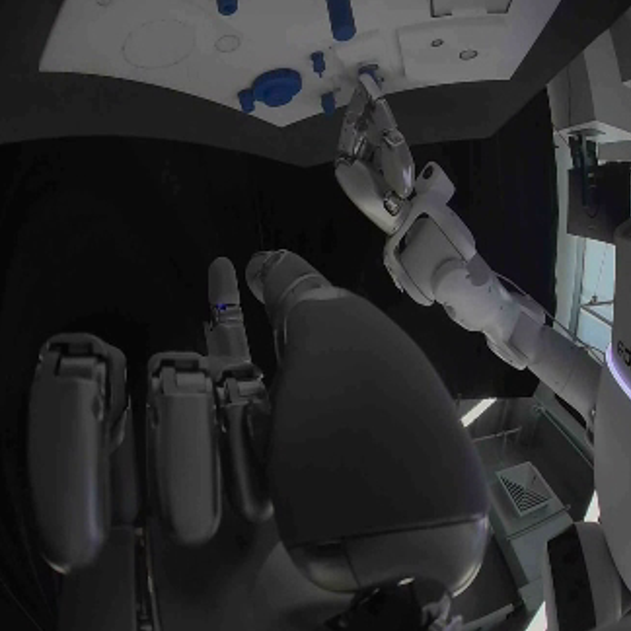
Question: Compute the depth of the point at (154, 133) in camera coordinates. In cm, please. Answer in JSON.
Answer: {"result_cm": 30.7}

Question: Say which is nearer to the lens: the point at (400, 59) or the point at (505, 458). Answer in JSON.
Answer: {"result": "point at (400, 59)"}

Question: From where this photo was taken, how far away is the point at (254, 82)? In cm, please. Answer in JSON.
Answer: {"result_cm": 26.1}

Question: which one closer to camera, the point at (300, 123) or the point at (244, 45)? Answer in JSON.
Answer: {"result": "point at (244, 45)"}

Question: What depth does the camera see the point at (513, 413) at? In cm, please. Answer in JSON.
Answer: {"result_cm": 240.2}

